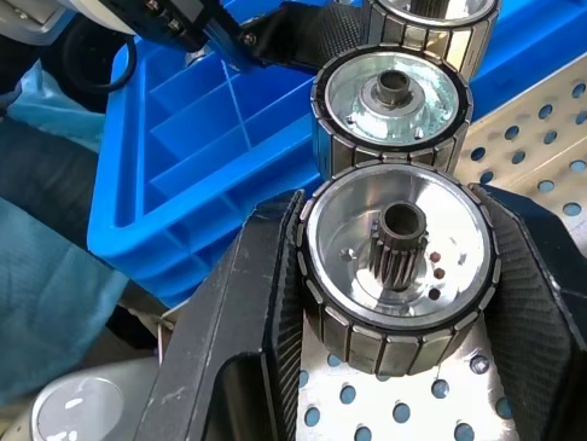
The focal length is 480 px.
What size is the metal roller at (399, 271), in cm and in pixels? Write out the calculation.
True span ~ 3.7 cm
Opposite edges: (385, 164), (414, 372)
Span in pixels = sqrt((414 - 385)**2 + (372 - 164)**2) = 210 px
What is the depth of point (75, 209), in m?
0.642
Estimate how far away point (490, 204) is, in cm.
9.6
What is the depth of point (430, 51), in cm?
12.2
